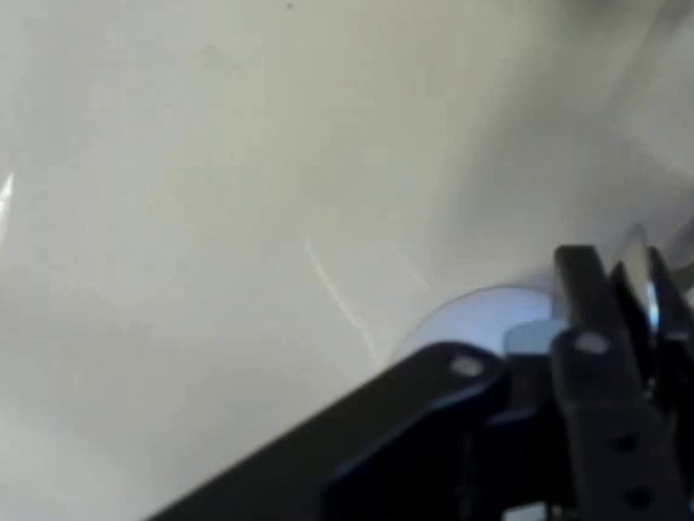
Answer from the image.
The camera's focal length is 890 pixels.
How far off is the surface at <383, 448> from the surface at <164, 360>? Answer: ~15.2 centimeters.
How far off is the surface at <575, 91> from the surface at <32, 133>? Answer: ~14.2 centimeters.
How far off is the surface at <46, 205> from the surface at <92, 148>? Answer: ~1.8 centimeters.
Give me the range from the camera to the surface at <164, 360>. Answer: ~24.6 centimeters.
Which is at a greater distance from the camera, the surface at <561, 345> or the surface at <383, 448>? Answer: The surface at <561, 345>.
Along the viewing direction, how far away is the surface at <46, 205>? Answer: ~21.9 centimeters.
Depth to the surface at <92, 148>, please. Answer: ~21.6 centimeters.
